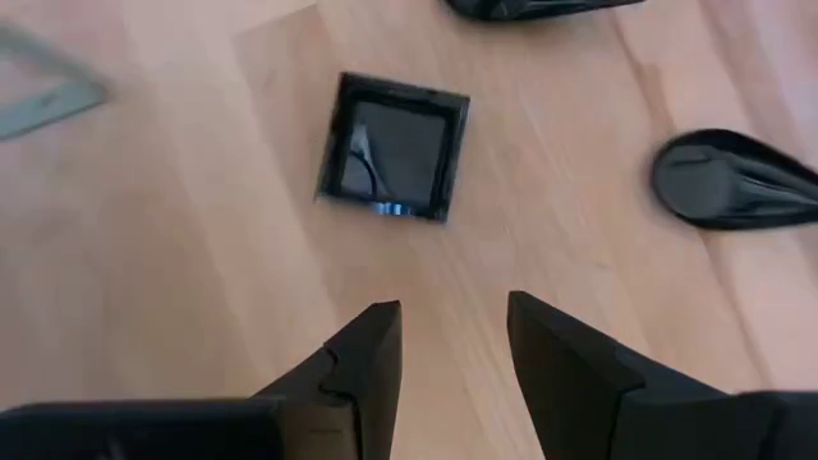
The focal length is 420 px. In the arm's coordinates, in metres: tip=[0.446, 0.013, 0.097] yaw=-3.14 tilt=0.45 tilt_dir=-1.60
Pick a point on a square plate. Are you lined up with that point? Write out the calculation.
Square plate: pixel (393, 148)
Going straight down, the gripper lands at: (430, 292)
Gap right in the picture ≈ -0.019 m
Gap up in the picture ≈ 0.071 m
Picture right, in the arm's axes = (cos(yaw), sin(yaw)) = (cos(-3.14), sin(-3.14)) = (-1.000, -0.002)
Picture up, in the arm's axes = (-sin(yaw), cos(yaw)) = (0.002, -1.000)
Move = gap right × picture right + gap up × picture up = -0.019 × (-1.000, -0.002) + 0.071 × (0.002, -1.000) = (0.019, -0.071) m
Target = tip + move = (0.446, 0.013) + (0.019, -0.071) = (0.465, -0.058) m
Distance to move = √(0.019² + (-0.071)²) = 0.073 m
Lined up (within 0.02 m)? 0.073 ≥ 0.02, so no
